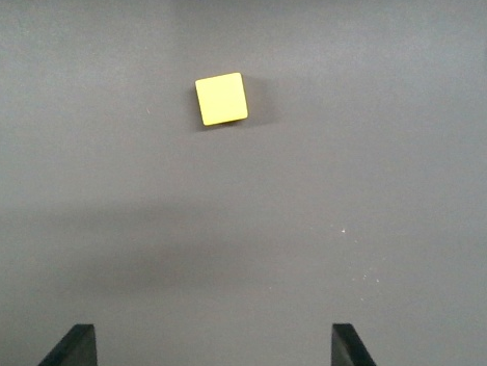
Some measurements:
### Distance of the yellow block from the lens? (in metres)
About 0.441 m

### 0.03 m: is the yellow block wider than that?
Yep

